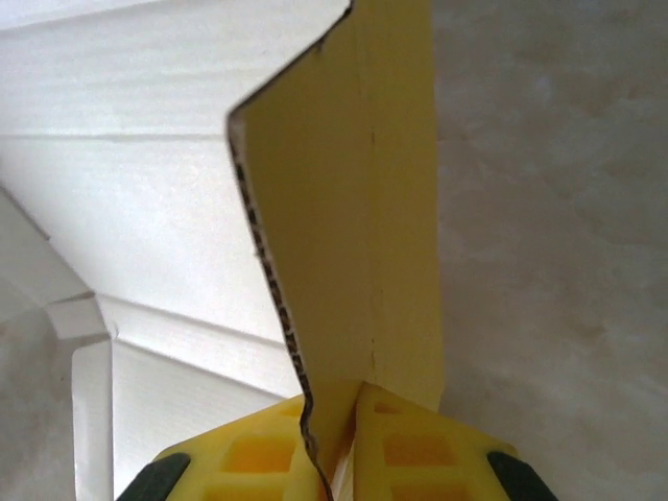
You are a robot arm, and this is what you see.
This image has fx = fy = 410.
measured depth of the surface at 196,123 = 134 millimetres.
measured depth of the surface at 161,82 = 132 millimetres.
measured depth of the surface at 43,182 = 173 millimetres.
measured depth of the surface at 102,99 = 141 millimetres.
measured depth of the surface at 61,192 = 173 millimetres.
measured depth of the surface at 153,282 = 186 millimetres.
